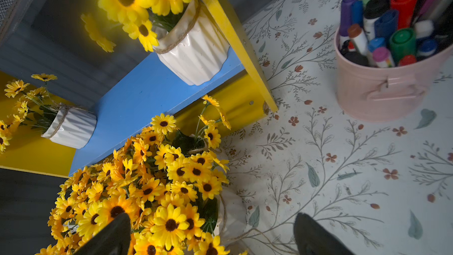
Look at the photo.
1. If the camera pans left, will the blue board at pixel 151,91 drift toward the middle of the frame? Format: JSON
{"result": "yes"}
2. With respect to the twine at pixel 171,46, does a rightward slide of the gripper in the camera image move it toward it or away from it? Format: JSON
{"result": "away from it"}
3. Pushing it toward the image centre, which direction does the blue board at pixel 151,91 go: left or right? Format: JSON
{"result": "right"}
